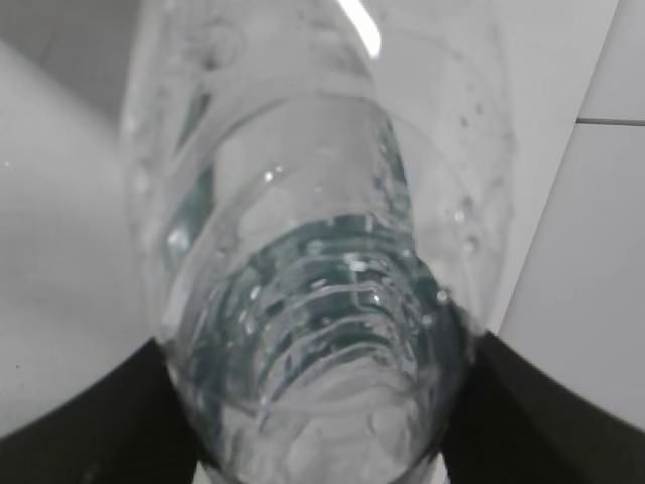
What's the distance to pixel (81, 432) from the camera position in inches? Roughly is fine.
3 inches
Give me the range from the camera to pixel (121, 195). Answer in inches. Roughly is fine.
7 inches
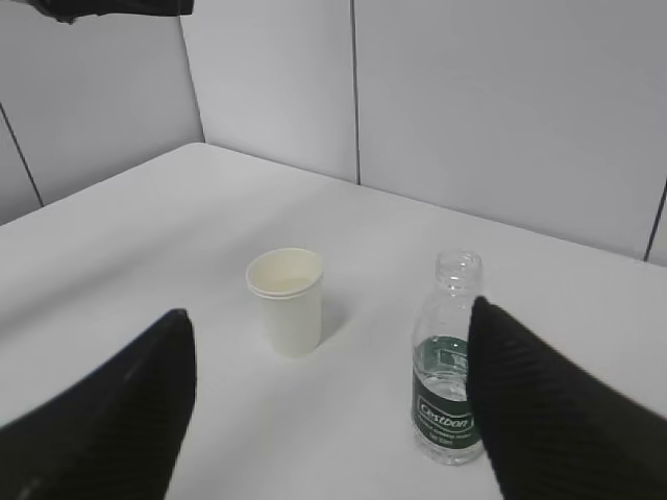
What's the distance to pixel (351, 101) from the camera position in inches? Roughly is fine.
30 inches
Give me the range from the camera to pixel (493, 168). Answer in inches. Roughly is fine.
27 inches
